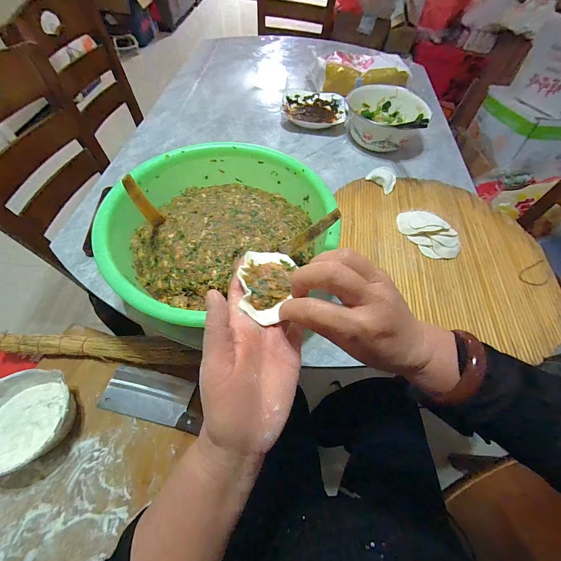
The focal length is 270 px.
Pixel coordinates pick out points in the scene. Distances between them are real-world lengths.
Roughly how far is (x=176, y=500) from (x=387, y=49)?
7.207 ft

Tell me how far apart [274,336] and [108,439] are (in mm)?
527

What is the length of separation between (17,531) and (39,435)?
14.4 cm

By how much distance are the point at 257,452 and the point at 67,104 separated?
101.9 centimetres

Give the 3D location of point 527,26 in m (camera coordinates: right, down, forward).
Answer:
(1.177, -1.211, 1.267)

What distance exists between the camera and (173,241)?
38.6 centimetres

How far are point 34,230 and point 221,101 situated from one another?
2.035ft

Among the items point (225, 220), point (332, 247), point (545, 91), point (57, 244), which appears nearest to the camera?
point (332, 247)

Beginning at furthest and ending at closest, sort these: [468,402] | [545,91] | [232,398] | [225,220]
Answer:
1. [545,91]
2. [225,220]
3. [468,402]
4. [232,398]

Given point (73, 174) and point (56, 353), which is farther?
point (73, 174)

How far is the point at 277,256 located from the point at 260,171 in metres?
0.294

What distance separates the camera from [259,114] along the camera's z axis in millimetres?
737

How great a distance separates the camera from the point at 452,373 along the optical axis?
0.220 metres

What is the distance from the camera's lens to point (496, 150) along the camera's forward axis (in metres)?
1.182

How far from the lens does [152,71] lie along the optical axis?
7.106ft

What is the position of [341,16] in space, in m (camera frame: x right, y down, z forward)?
(0.328, -1.424, 1.430)

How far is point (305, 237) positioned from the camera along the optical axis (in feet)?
1.152

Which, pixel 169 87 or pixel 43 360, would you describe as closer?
pixel 43 360

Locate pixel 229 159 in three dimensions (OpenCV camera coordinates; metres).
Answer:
(-0.093, -0.220, 0.482)

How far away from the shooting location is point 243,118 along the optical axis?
72.5 cm

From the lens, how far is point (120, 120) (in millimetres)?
1067

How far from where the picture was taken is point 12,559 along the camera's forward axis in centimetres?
44.0
